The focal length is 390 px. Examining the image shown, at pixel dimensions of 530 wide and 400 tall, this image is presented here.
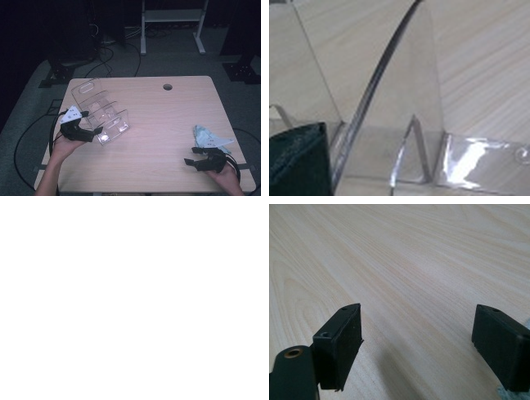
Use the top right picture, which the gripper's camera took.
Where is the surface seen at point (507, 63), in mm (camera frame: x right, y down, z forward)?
(99, -32, 347)

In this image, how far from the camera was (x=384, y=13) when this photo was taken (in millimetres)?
436

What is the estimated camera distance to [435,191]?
26.2cm

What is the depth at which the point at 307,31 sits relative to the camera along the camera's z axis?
16.85 inches

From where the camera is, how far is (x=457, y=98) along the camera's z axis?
0.325m

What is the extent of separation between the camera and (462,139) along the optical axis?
11.47 inches

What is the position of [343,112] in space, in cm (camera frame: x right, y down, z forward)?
(-4.3, 1.2, 33.3)

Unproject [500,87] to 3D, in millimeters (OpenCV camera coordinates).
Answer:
(87, -9, 326)

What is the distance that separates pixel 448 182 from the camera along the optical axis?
10.44 inches

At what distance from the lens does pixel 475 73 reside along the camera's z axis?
344mm

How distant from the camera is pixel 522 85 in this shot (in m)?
0.324

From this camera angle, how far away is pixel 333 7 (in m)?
0.457
